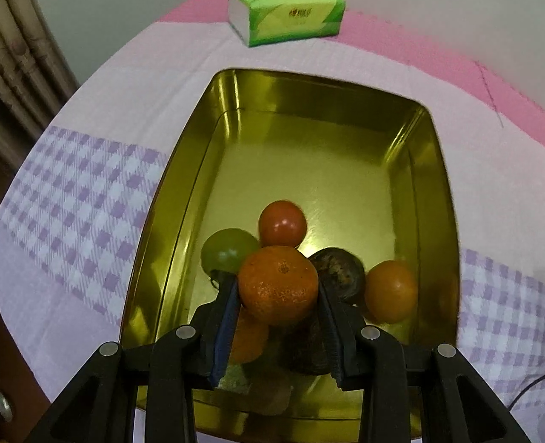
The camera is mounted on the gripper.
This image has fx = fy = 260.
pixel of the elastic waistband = not found
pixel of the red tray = not in view
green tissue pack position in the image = (286, 12)
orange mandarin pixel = (278, 286)
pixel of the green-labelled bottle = not in frame
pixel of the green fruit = (226, 247)
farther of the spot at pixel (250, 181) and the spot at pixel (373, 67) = the spot at pixel (373, 67)
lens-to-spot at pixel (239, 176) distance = 7.5 inches
